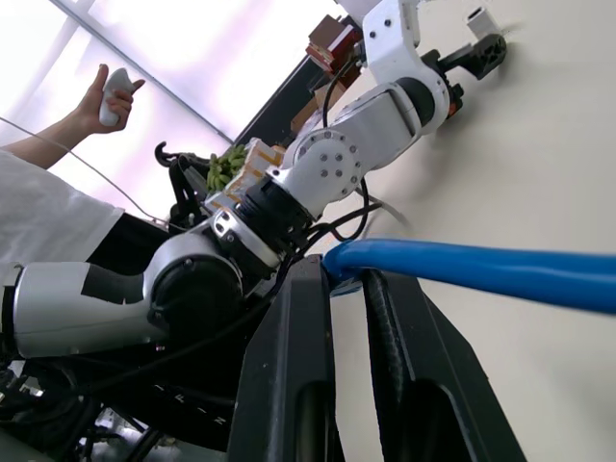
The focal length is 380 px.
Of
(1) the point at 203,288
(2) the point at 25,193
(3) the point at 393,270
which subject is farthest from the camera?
(2) the point at 25,193

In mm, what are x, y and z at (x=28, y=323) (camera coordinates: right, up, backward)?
(-199, -67, -273)

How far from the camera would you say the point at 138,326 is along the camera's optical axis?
0.30 meters

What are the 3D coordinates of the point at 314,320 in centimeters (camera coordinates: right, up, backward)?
(0.2, -1.6, -6.7)

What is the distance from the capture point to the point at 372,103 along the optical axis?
304 millimetres

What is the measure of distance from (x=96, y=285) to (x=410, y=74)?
1.008 ft

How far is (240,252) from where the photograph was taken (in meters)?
0.30

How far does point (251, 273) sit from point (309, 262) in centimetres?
23.3

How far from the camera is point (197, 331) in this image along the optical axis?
30.3cm

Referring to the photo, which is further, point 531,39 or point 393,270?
point 531,39

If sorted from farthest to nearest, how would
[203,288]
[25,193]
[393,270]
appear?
[25,193], [203,288], [393,270]

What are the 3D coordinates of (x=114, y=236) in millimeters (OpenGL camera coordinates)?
(-434, -12, -873)

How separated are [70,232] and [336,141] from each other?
0.75 metres

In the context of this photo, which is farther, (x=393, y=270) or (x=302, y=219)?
(x=302, y=219)

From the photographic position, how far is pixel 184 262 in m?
0.28

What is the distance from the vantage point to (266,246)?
309 mm

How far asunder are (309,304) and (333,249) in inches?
0.88

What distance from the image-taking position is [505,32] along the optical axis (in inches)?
15.00

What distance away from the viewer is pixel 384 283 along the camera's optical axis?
76mm

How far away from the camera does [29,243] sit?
77.5cm

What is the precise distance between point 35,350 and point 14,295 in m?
0.05

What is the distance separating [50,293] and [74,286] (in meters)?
0.02
